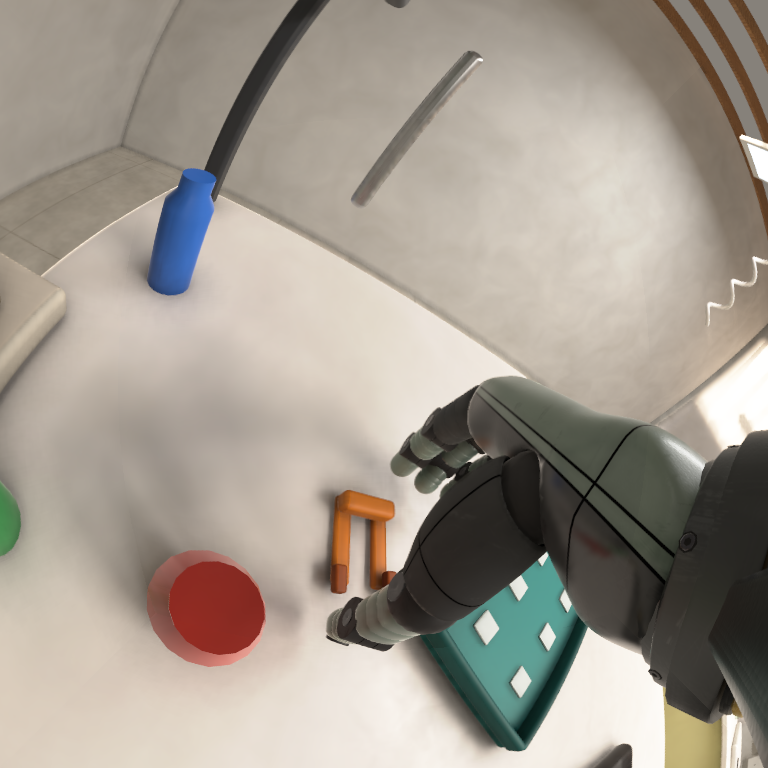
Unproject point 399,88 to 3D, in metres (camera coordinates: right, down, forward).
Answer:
(0.096, -1.825, 1.530)

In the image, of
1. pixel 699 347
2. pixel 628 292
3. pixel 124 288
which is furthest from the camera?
pixel 699 347

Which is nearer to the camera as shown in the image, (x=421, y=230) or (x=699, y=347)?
(x=421, y=230)

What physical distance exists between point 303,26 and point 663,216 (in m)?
3.113

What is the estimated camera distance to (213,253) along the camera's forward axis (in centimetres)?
29.0

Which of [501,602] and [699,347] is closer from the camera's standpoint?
[501,602]

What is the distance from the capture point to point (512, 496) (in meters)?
0.082

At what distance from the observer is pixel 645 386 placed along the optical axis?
3278mm

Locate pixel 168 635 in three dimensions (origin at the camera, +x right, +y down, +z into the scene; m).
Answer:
(-0.062, 0.072, 0.064)

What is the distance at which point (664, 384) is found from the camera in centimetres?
324.0

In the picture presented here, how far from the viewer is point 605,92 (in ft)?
4.339

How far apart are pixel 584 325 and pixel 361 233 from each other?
2156 millimetres

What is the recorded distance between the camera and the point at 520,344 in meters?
2.954

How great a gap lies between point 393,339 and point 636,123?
9.051 ft

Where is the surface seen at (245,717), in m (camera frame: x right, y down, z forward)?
(-0.069, 0.167, 0.100)

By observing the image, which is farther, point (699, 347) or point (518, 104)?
point (699, 347)

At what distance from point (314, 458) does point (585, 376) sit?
3715 mm

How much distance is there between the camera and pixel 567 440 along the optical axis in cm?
7.7

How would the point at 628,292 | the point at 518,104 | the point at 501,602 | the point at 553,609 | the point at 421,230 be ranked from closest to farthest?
the point at 501,602
the point at 553,609
the point at 518,104
the point at 421,230
the point at 628,292

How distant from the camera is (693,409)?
321.1cm

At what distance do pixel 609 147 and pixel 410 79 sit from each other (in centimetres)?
146.1

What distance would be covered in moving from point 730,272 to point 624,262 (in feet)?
5.204

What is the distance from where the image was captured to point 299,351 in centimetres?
28.3
